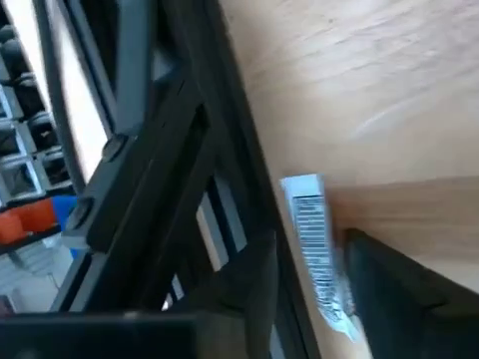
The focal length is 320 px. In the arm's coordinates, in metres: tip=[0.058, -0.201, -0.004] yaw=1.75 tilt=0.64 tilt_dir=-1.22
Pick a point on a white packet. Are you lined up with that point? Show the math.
White packet: pixel (312, 239)
Where the gripper would land if lowered straight down: (309, 238)
Gap right in the picture ≈ 0.004 m
Gap up in the picture ≈ 0.004 m
Picture right, in the arm's axes = (cos(yaw), sin(yaw)) = (cos(1.75), sin(1.75)) = (-0.178, 0.984)
Picture up, in the arm's axes = (-sin(yaw), cos(yaw)) = (-0.984, -0.178)
Move = gap right · picture right + gap up · picture up = 0.004 · (-0.178, 0.984) + 0.004 · (-0.984, -0.178) = (-0.005, 0.003) m
New position = tip + move = (0.058, -0.201) + (-0.005, 0.003) = (0.053, -0.198) m
Length of the move = √((-0.005)² + 0.003²) = 0.006 m
Lined up (within 0.02 m)? 0.006 < 0.02, so yes
